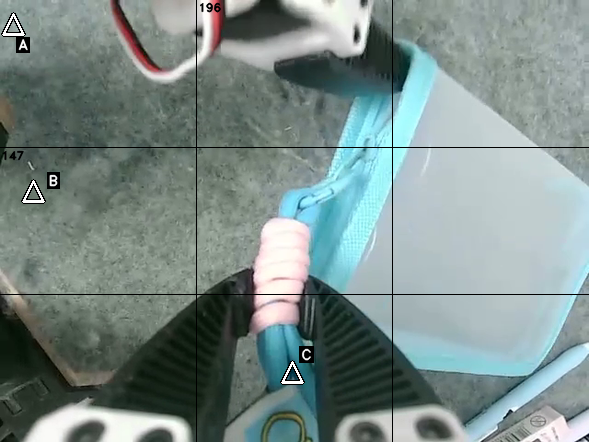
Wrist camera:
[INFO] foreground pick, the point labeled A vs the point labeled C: the point labeled C
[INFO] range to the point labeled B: 226 millimeters
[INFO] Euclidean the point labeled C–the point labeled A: 229 millimeters
